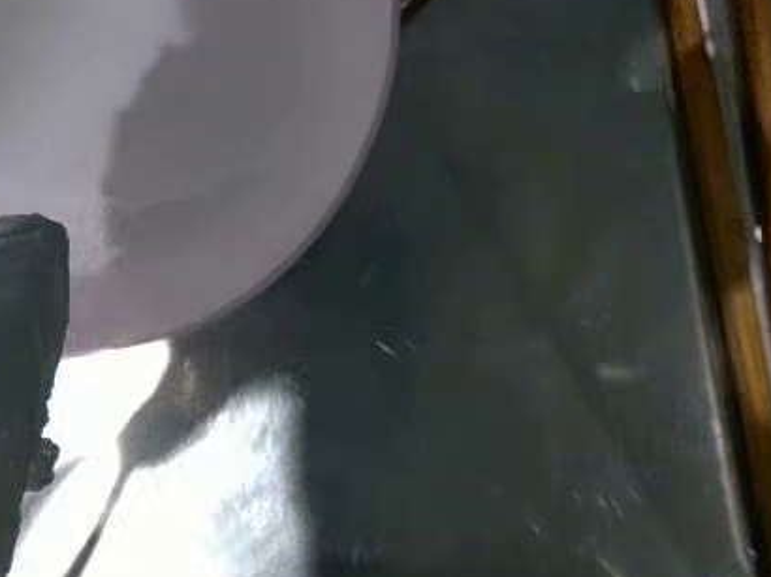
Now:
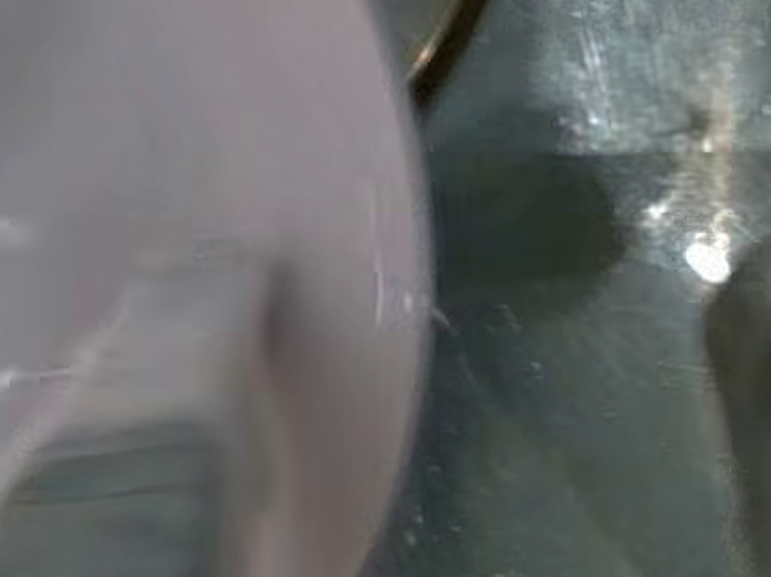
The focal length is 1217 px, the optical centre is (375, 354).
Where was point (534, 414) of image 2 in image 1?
[476, 202]
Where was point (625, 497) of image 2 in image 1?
[527, 260]
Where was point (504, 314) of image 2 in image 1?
[463, 142]
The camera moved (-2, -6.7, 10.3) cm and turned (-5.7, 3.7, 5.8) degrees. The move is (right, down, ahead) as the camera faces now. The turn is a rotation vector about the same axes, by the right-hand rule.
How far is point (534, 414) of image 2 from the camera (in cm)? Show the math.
Match in image 1: (476, 202)
Lens distortion: small
Corrected for the turn = (476, 202) rotated by (5.7, -3.7, -5.8) degrees = (376, 72)
Disparity in y = 72 - 414 = -342 px
Pixels from centre = 72 - 354 = -282 px
Depth = (focal length * move down - pixels from centre * move ahead) / disparity = (1217 * (-6.7) - (-282) * 10.3) / (-342) = (-8153.9 - (-2904.6)) / (-342) = -5249.3 / (-342) = 15.3 cm
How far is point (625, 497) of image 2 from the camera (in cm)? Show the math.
Match in image 1: (527, 260)
Lens distortion: small
Corrected for the turn = (527, 260) rotated by (5.7, -3.7, -5.8) degrees = (433, 127)
Disparity in y = 127 - 497 = -370 px
Pixels from centre = 127 - 354 = -227 px
Depth = (focal length * move down - pixels from centre * move ahead) / disparity = (1217 * (-6.7) - (-227) * 10.3) / (-370) = (-8153.9 - (-2338.1)) / (-370) = -5815.8 / (-370) = 15.7 cm
